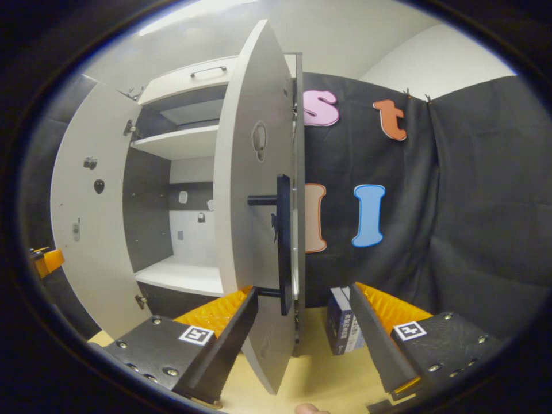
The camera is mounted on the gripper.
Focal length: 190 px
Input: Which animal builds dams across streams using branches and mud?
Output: The beaver
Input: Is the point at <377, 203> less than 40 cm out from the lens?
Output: no
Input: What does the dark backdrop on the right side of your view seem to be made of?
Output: It seems to be made of black fabric.
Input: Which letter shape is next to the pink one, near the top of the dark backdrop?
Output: An orange letter t is next to the pink one.
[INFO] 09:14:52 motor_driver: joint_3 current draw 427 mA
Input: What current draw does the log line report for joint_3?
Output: The log reports a current draw of 427 mA for joint_3.
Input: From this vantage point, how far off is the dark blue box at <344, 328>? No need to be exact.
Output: about 38 cm
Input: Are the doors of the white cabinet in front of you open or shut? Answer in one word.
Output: Open
